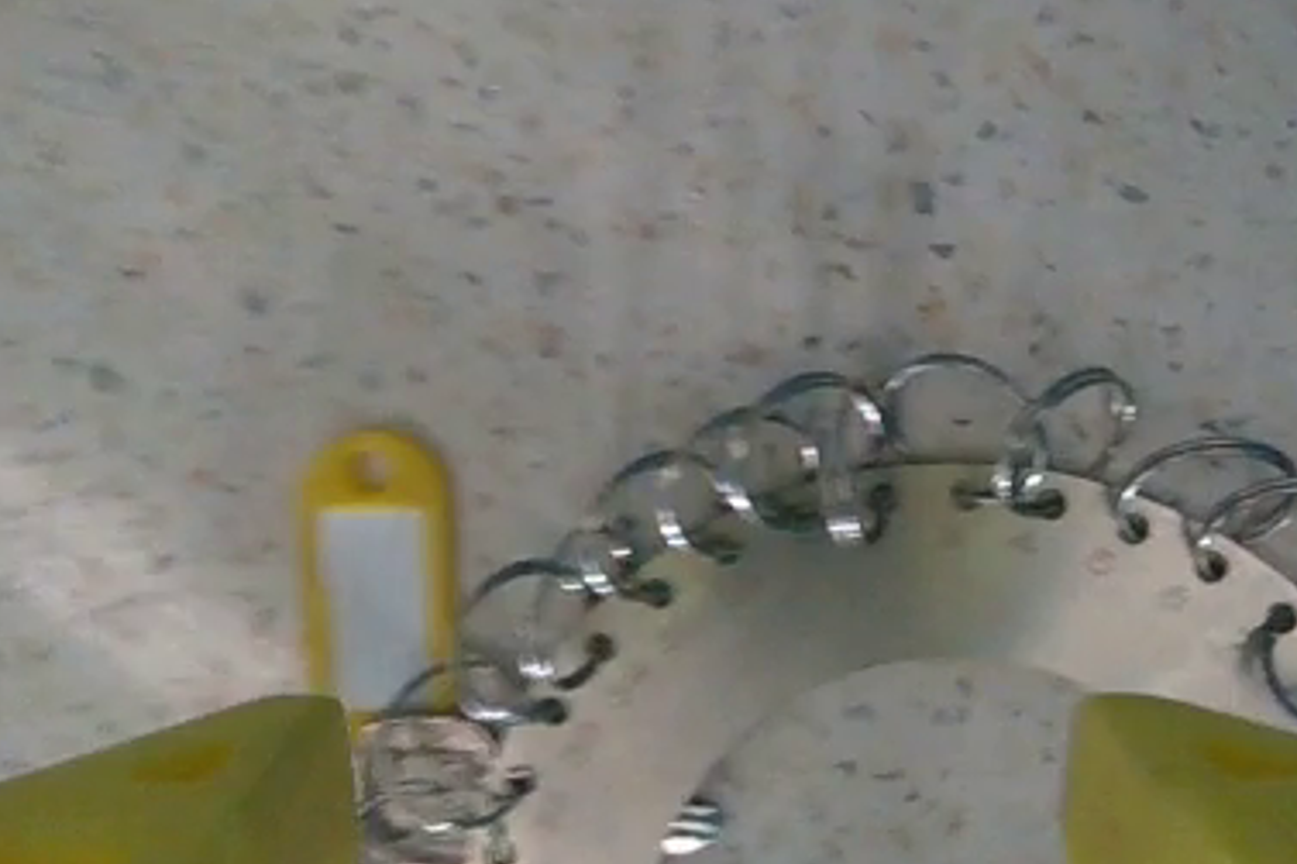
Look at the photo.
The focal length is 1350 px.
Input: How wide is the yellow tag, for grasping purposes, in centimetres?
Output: The true width of the yellow tag is 2.3 centimetres.
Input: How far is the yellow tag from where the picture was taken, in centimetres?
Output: Measured from the camera, the yellow tag is 19.7 centimetres away.
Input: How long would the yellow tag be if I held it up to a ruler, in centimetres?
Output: The object referred to as the yellow tag is roughly 4.1 centimetres long.
